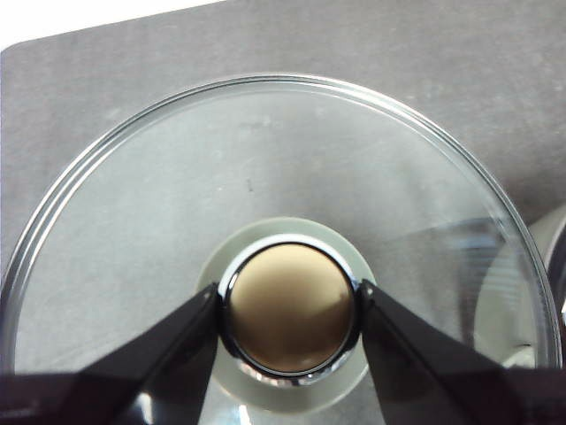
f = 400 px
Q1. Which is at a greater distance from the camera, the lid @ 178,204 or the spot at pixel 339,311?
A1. the lid @ 178,204

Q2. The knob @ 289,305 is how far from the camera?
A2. roughly 0.117 m

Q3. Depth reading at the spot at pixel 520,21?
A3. roughly 0.488 m

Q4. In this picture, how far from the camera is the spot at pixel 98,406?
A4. roughly 0.060 m

